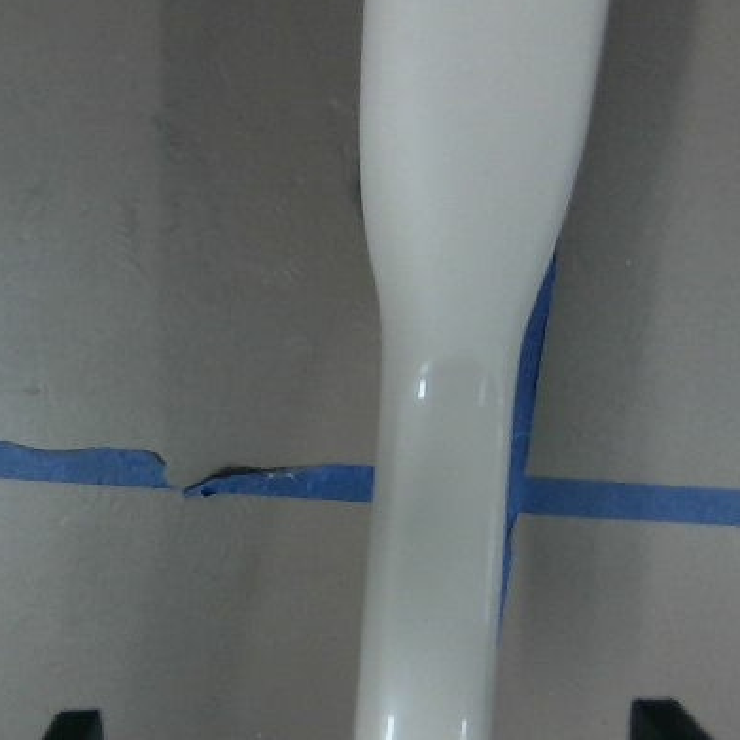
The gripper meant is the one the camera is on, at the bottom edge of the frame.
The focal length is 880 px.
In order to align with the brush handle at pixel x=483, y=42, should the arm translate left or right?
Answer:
Right.
